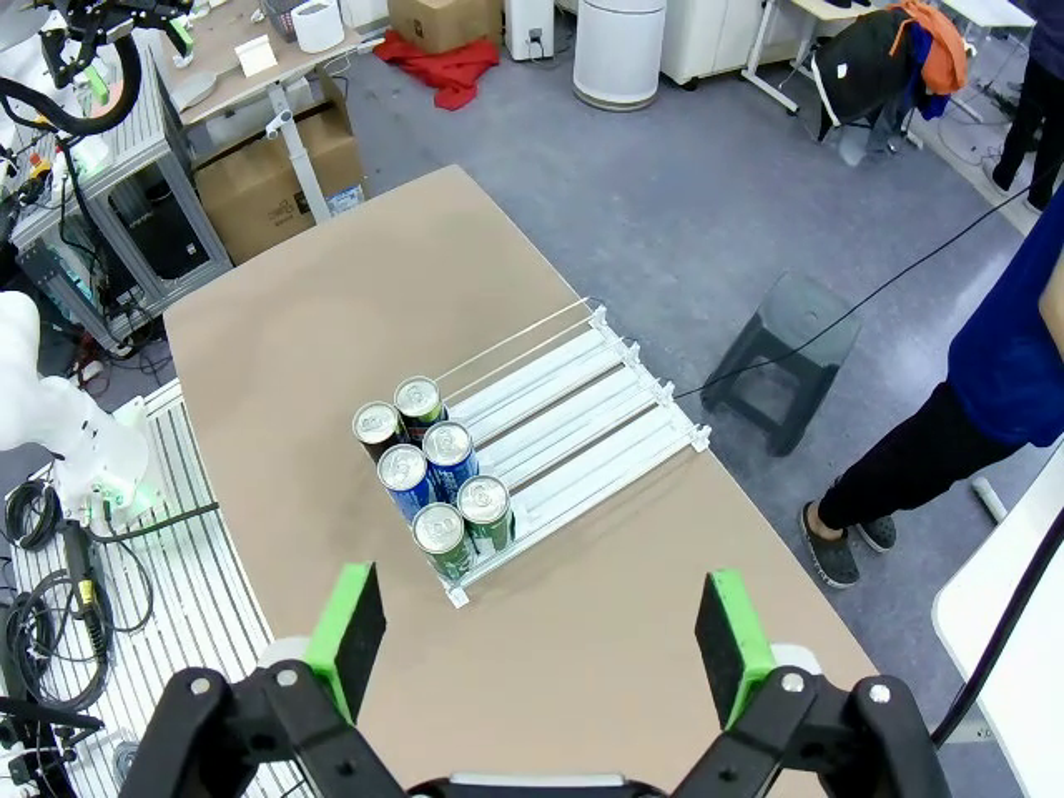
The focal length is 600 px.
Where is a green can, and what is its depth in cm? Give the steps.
Location: (482, 502)
Edges: (463, 523), (508, 506)
Size in the image = √((508 − 463)² + (523 − 506)²) = 48 px
Actual size ≈ 4.8 cm
Depth = focal length × actual size ÷ size in the image = 600 × 4.8 ÷ 48 = 60.0 cm
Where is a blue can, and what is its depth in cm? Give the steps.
Location: (449, 441)
Edges: (431, 468), (475, 452)
Size in the image = √((475 − 431)² + (468 − 452)²) = 47 px
Actual size ≈ 4.8 cm
Depth = focal length × actual size ÷ size in the image = 600 × 4.8 ÷ 47 = 61.3 cm
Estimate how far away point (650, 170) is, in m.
2.257
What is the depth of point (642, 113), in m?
2.429
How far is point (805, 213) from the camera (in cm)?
217.5
